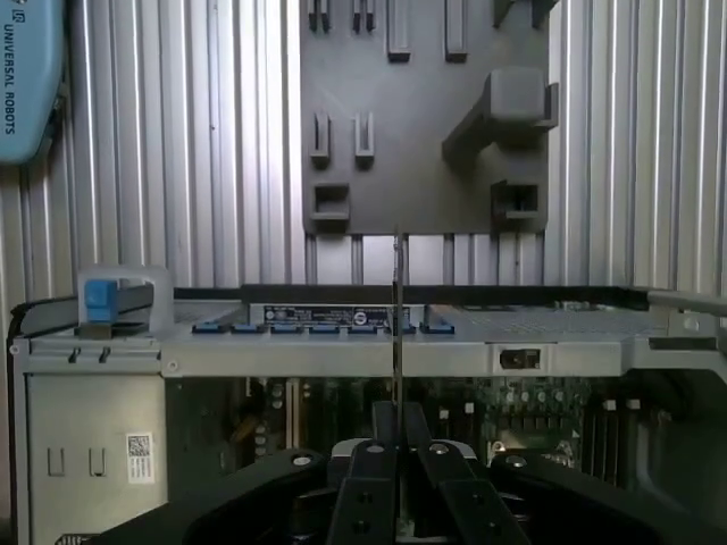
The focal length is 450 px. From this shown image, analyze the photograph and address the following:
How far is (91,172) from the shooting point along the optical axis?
0.370 metres

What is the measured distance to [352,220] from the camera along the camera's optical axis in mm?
376

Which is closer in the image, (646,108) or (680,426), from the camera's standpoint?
(680,426)

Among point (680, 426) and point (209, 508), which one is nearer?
point (209, 508)

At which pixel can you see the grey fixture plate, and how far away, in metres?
(409, 148), 0.372 metres

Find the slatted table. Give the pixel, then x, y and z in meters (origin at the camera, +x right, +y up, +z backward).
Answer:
[205,136], at (-0.131, 0.118, -0.371)

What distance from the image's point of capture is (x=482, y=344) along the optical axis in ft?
0.705

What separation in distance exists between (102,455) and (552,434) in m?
0.329

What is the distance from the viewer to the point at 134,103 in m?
0.368

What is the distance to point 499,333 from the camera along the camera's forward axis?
0.785 feet

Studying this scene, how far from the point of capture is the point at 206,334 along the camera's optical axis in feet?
0.750

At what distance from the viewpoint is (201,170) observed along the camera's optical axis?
37.2 cm

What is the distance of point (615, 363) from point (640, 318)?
0.105 meters

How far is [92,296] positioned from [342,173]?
216mm

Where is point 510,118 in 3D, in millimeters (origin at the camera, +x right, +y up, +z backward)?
(79, 85, -238)

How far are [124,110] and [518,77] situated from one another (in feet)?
1.026

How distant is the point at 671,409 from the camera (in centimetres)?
33.7

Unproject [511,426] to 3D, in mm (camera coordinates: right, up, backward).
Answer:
(122, -122, -365)

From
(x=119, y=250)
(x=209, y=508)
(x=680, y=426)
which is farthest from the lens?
(x=119, y=250)
